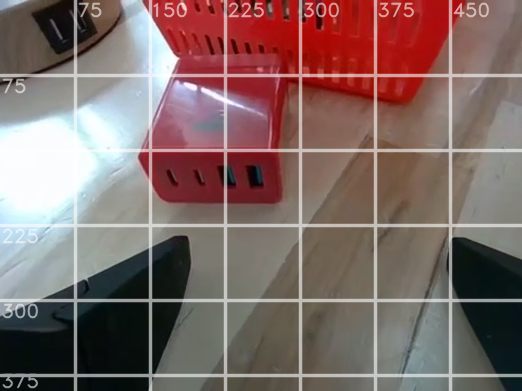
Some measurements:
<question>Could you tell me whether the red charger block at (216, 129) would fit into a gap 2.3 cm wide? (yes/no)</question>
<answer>no</answer>
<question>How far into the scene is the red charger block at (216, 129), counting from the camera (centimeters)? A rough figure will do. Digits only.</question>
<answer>11</answer>
